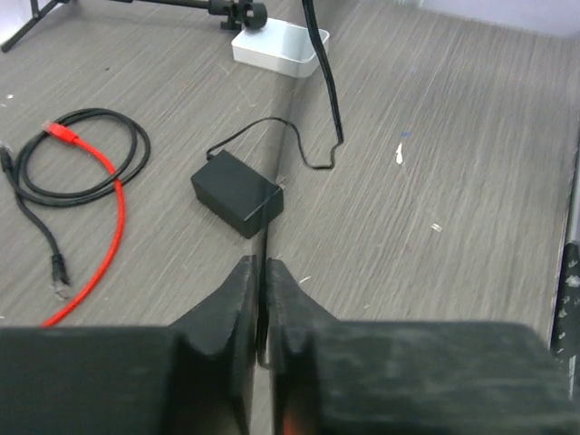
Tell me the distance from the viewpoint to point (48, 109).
434 mm.
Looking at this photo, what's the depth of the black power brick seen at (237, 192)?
324 mm.
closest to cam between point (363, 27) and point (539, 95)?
Point (539, 95).
